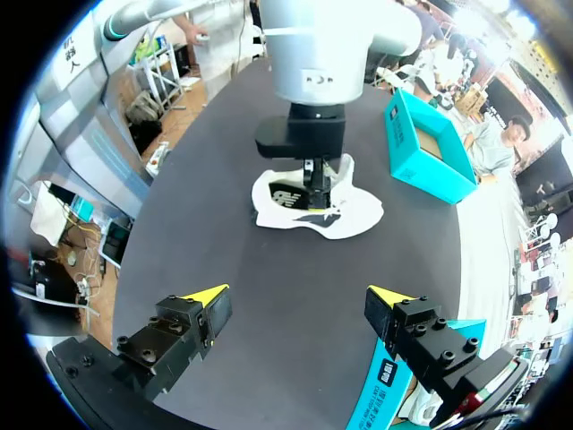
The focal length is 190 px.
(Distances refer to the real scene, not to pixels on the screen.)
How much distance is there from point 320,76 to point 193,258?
387mm

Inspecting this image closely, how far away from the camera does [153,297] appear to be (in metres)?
0.299

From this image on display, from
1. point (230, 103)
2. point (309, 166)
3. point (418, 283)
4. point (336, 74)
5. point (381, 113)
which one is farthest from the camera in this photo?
point (381, 113)

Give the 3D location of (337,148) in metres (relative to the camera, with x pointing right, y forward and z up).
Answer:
(0.046, 0.214, 0.087)

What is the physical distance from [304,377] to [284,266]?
0.255 m

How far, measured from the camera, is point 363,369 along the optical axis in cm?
31.5

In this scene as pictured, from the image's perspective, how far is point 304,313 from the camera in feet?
1.148

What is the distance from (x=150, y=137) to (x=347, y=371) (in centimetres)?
210.3

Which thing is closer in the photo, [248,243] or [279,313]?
[279,313]

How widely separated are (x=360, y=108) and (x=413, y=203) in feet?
1.368

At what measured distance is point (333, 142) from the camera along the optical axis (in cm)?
20.6

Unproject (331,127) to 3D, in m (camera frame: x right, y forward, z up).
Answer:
(0.036, 0.186, 0.101)

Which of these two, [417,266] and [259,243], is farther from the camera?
[417,266]

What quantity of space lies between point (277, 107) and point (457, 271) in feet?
2.652

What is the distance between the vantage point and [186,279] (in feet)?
1.087

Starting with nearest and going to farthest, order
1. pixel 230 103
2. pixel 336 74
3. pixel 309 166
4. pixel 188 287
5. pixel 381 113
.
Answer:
pixel 336 74, pixel 309 166, pixel 188 287, pixel 230 103, pixel 381 113

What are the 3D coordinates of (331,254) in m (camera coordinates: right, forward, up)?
(0.071, 0.401, -0.075)

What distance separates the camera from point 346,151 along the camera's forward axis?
20.22 inches

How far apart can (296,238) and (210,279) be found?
20.3 cm

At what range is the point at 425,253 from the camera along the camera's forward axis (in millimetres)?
441

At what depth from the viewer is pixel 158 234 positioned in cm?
35.0

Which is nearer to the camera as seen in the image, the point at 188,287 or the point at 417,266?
the point at 188,287

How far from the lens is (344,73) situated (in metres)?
0.119
